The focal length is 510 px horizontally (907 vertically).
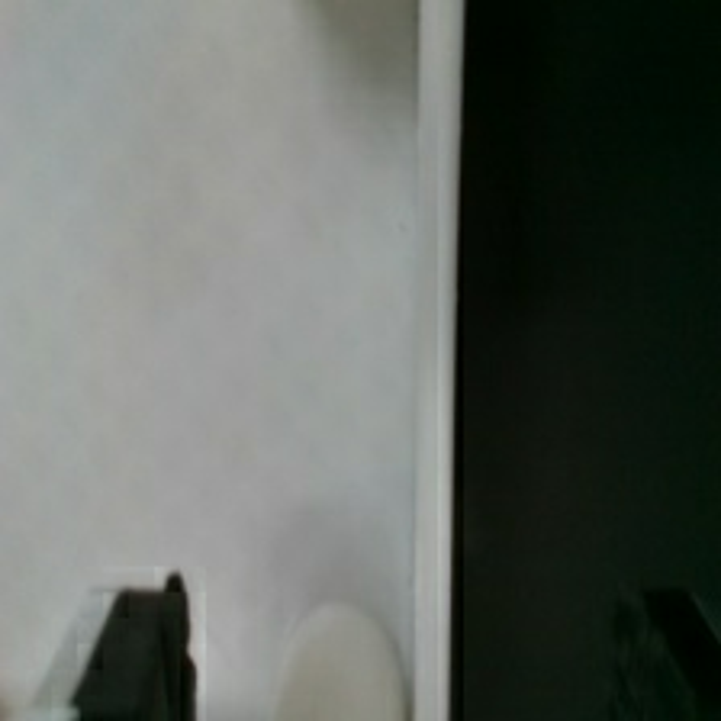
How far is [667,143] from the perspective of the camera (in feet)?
0.36

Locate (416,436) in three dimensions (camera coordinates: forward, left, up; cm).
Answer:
(12.2, -1.2, -1.1)

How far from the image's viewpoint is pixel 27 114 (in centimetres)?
11.6

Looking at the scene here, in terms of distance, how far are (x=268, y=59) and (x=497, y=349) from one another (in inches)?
2.51

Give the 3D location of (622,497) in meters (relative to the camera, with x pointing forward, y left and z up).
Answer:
(0.125, -0.063, -0.020)

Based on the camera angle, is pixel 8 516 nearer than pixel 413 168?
No

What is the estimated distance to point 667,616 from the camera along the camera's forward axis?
74 mm

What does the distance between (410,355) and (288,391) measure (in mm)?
30

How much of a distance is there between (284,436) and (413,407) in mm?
32

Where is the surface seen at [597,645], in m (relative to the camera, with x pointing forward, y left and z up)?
(0.133, -0.060, -0.043)

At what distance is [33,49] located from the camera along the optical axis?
0.11 m

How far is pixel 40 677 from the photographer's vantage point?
0.474 ft

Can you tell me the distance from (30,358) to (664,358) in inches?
6.01

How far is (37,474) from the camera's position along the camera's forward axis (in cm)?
13.2

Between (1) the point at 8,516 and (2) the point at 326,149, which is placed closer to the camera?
(2) the point at 326,149

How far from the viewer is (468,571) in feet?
0.43

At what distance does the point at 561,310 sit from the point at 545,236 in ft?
0.04

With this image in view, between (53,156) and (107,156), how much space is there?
0.01 metres

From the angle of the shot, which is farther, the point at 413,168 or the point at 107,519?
the point at 107,519

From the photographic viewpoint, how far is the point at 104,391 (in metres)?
0.13

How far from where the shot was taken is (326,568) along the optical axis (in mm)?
130
